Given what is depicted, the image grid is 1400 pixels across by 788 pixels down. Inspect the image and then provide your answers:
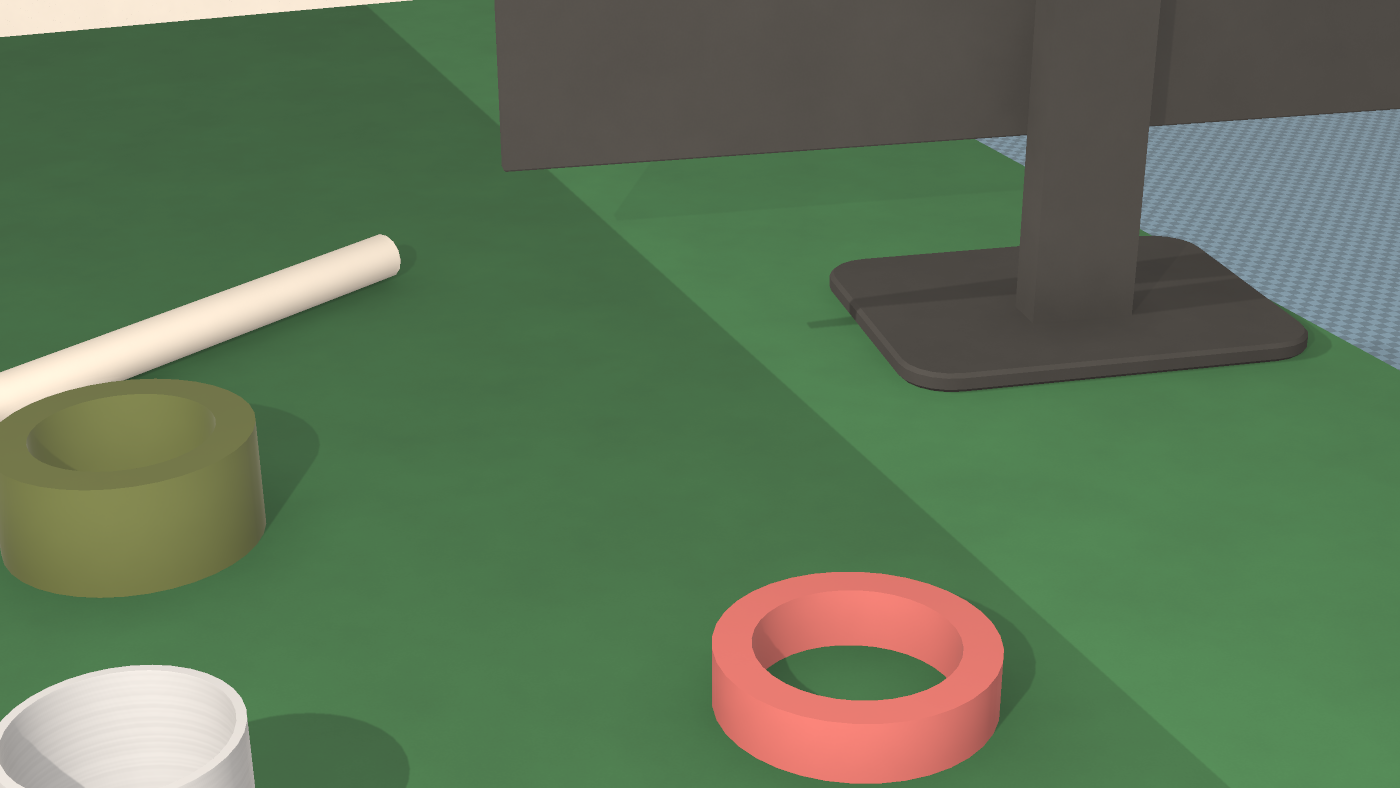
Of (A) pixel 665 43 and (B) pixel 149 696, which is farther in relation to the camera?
(A) pixel 665 43

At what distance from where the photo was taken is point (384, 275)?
1.105 meters

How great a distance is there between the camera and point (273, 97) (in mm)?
1466

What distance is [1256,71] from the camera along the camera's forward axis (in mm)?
1029

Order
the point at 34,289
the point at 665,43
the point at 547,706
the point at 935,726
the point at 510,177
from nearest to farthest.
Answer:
1. the point at 935,726
2. the point at 547,706
3. the point at 665,43
4. the point at 34,289
5. the point at 510,177

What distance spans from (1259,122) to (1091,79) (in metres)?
3.092

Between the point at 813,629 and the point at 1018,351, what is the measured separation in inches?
11.48

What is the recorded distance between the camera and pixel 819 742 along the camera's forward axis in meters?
0.672

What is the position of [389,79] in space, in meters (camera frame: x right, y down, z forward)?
(-0.236, -0.240, 1.511)

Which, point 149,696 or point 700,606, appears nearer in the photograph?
point 149,696

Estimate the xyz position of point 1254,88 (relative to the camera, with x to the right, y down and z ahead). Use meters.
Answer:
(0.289, -0.159, 1.033)

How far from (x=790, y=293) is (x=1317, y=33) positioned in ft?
1.011

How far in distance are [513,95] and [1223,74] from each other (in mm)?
369

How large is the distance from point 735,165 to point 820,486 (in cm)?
47.2

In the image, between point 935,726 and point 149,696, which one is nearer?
point 149,696

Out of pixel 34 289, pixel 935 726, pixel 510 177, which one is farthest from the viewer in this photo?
pixel 510 177

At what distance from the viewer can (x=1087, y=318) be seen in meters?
1.035

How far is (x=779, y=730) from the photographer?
67.8 cm

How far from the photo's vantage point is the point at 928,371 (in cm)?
97.3

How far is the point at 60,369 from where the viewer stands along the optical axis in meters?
0.949

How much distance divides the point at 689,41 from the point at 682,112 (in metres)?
0.035

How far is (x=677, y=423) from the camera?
94.2cm

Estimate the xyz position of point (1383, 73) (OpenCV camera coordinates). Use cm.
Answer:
(36.0, -16.9, 104.6)
